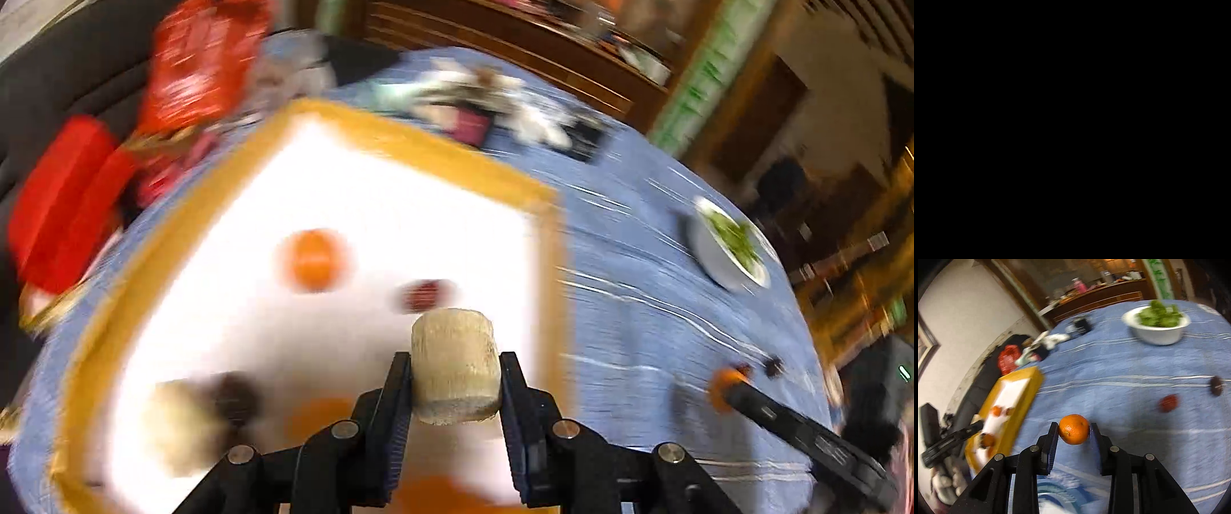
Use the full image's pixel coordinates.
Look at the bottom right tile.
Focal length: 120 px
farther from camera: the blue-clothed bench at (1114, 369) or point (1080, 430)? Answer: The blue-clothed bench at (1114, 369).
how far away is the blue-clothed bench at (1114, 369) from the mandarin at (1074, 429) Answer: Roughly 14.0 cm.
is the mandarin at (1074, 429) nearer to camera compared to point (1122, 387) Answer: Yes.
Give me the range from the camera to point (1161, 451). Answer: Roughly 9.5 cm.
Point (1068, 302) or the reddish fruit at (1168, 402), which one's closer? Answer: The reddish fruit at (1168, 402).
